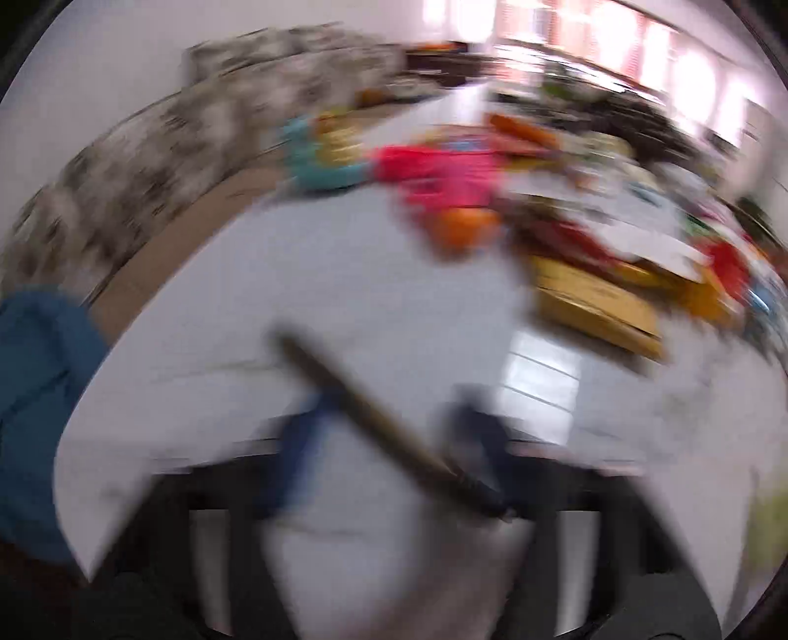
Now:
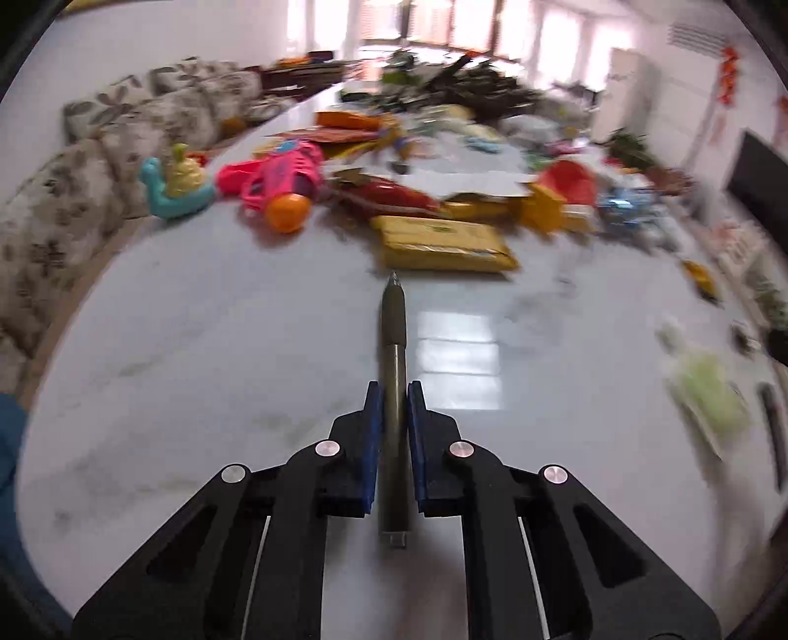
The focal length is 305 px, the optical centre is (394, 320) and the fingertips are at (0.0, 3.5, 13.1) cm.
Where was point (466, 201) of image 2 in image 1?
[641, 267]
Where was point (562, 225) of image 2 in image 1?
[710, 314]
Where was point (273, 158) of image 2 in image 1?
[448, 154]
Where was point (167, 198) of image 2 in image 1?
[315, 167]
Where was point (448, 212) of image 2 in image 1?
[619, 272]
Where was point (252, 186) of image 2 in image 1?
[419, 180]
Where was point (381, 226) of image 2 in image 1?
[544, 268]
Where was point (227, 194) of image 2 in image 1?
[381, 180]
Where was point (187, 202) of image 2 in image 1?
[336, 177]
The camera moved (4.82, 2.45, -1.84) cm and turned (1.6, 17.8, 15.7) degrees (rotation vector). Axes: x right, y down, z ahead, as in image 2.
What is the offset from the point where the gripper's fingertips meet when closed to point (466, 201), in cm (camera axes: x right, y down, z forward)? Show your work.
Same point in image 1: (641, 267)
Lens distortion: too large to triangulate
Depth by eye ≈ 23.5 cm
Right of the camera ≈ 6.0 cm
Down from the camera ≈ -10.0 cm
Offset = (right, down, depth) - fingertips = (6.0, -10.0, 23.5) - (0.0, 3.5, 13.1) = (6.0, -13.5, 10.4) cm
Between the fingers? no
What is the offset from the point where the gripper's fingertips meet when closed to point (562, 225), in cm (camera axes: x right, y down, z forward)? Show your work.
Same point in image 1: (710, 314)
Lens distortion: too large to triangulate
Depth by eye ≈ 23.2 cm
Right of the camera ≈ 14.9 cm
Down from the camera ≈ -8.4 cm
Offset = (right, down, depth) - fingertips = (14.9, -8.4, 23.2) - (0.0, 3.5, 13.1) = (14.9, -11.9, 10.1) cm
Between the fingers? no
